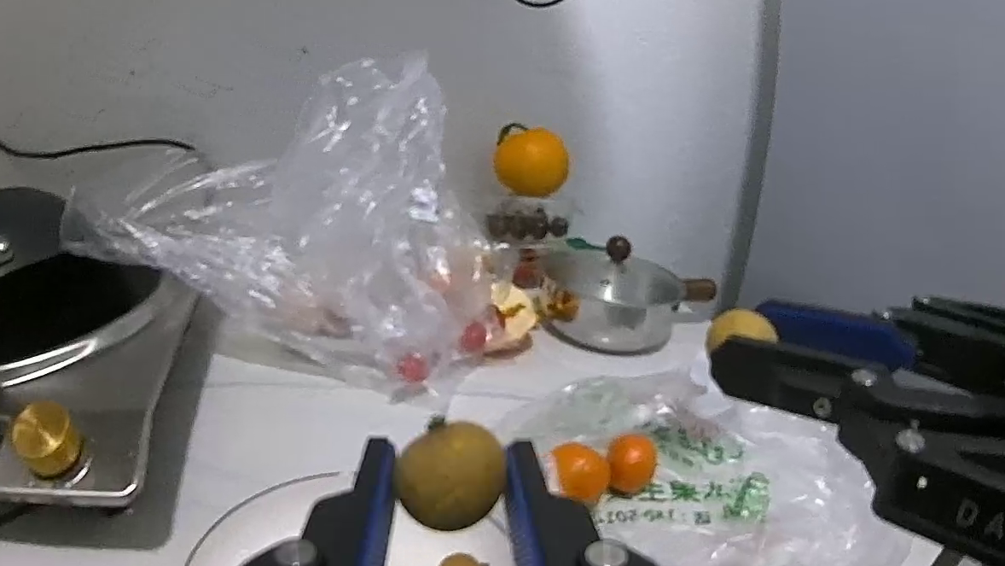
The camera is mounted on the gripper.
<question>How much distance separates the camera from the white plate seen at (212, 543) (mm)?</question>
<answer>It's 239 mm away.</answer>
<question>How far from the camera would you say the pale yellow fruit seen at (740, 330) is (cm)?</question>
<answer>Depth: 14.0 cm.</answer>
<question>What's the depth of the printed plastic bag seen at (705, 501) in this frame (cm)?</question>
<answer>Roughly 32.3 cm.</answer>
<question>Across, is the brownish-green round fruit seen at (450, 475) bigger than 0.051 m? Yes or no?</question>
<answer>no</answer>
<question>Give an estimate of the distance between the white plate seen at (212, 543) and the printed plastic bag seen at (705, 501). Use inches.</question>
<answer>Roughly 12.6 in.</answer>
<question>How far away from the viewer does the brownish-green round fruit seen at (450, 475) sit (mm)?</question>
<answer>104 mm or so.</answer>
